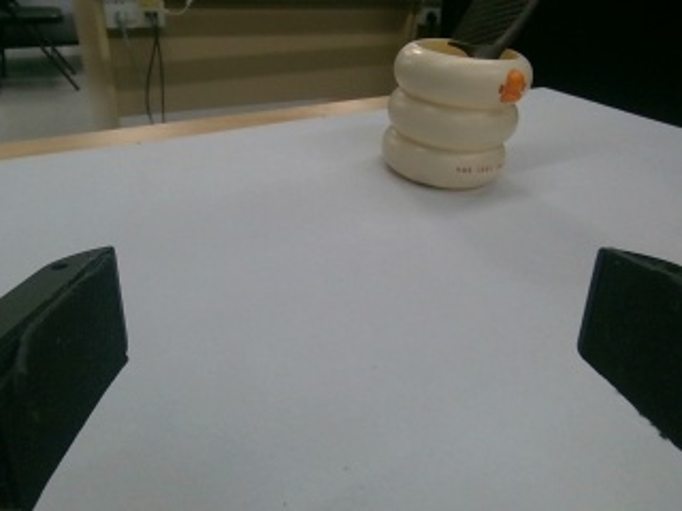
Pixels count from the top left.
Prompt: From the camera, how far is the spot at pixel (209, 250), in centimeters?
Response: 27.6 cm

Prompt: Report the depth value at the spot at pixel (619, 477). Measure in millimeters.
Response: 183 mm

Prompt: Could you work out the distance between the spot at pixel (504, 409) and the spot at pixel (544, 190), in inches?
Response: 9.9 in

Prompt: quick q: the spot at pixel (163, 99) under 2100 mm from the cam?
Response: Yes

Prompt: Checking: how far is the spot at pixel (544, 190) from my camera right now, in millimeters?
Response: 401 mm

